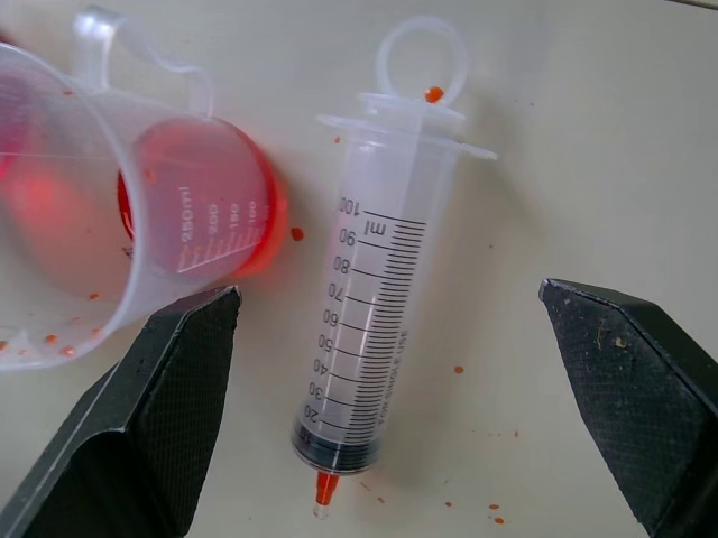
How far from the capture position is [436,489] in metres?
0.195

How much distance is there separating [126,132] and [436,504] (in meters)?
0.190

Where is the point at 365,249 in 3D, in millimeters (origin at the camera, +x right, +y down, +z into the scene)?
(4, -6, 146)

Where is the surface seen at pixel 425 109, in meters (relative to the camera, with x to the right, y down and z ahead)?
(0.023, -0.050, 0.140)

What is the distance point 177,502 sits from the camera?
65 mm

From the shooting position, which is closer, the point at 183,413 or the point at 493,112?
the point at 183,413

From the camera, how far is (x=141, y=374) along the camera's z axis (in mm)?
63

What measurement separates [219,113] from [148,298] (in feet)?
0.302

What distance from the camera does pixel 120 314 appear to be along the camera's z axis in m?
0.112

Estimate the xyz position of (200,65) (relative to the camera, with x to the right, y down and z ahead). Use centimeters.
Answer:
(-6.0, -7.9, 17.2)

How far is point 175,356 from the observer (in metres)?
0.067

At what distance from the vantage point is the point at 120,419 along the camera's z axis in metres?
0.057

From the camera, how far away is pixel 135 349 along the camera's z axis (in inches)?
2.67

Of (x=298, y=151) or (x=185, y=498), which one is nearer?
(x=185, y=498)

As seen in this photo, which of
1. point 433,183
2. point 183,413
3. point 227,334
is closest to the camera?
point 183,413

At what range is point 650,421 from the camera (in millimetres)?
66

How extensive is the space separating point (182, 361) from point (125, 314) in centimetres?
5.4

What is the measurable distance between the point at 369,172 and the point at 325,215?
0.041m

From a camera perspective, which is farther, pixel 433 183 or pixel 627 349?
pixel 433 183

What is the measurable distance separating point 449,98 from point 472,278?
0.066 meters

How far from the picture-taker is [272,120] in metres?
0.172

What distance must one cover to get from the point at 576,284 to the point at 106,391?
87 millimetres

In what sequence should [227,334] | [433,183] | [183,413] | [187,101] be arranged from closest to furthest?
[183,413]
[227,334]
[433,183]
[187,101]
